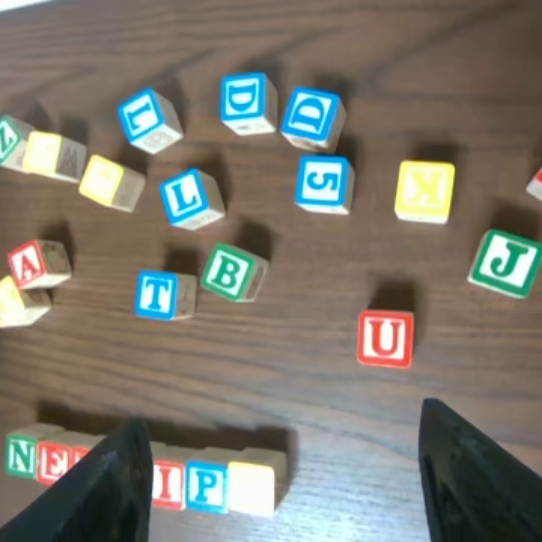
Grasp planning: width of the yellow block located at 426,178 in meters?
0.029
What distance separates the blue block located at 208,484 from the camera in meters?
0.312
